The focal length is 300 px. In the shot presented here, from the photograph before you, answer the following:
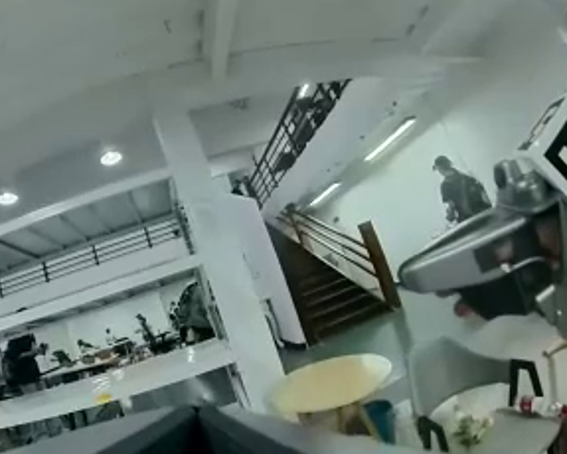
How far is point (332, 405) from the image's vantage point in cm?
109.8

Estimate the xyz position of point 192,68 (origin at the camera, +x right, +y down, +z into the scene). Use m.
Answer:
(-0.613, -1.214, 2.070)

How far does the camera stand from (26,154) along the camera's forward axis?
61.58 inches

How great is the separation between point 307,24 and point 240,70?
66.4 centimetres

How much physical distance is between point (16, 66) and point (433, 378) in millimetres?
2656

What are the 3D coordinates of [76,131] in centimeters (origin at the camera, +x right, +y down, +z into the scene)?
(-138.9, -72.6, 172.0)

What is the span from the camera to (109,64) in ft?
5.33

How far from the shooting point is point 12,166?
1.51m

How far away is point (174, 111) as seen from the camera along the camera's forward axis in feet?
6.46

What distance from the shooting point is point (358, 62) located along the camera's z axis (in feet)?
8.75

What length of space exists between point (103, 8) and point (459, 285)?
1.95m

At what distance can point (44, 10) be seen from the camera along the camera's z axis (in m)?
1.05

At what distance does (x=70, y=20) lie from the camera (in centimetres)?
119.5

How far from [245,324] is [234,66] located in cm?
188.4

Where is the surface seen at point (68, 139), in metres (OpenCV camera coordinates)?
(-1.437, -0.668, 1.691)

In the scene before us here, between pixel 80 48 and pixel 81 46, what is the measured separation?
1.7 centimetres

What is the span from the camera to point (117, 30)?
144.8 centimetres
